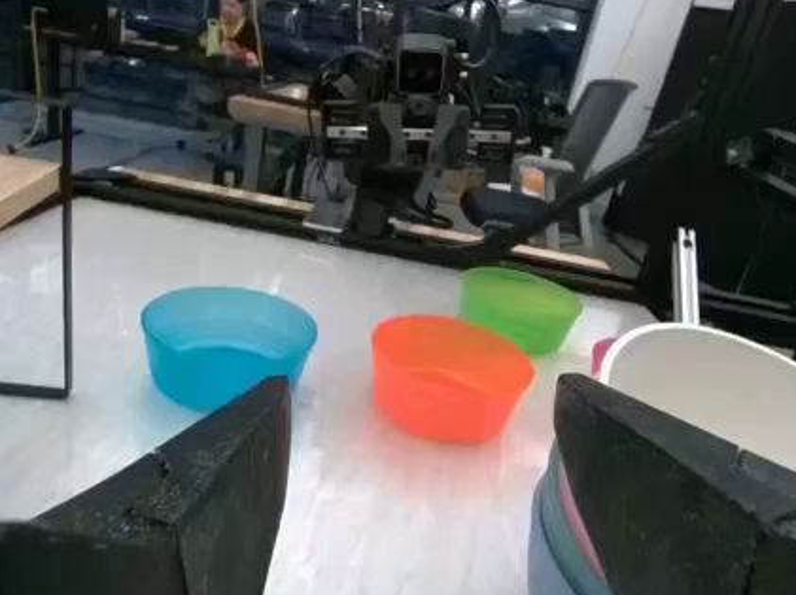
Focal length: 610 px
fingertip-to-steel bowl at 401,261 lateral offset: not visible
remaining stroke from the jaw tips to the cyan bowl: 31 cm
